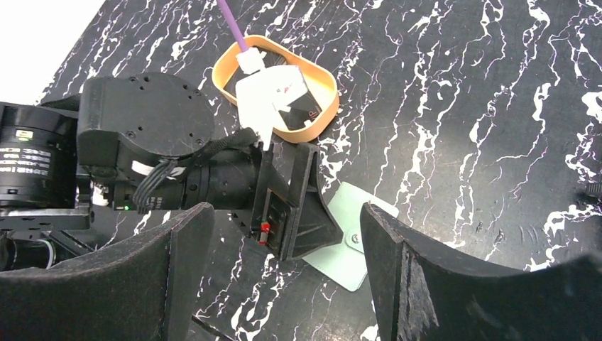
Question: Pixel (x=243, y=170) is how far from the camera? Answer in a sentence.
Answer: It's roughly 26.0 cm from the lens.

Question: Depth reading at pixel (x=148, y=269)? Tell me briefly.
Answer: About 8.4 cm from the camera.

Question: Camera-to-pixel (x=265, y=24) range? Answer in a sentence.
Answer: The depth is 51.1 cm.

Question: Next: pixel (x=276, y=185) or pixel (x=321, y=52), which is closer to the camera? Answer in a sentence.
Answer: The closer one is pixel (x=276, y=185).

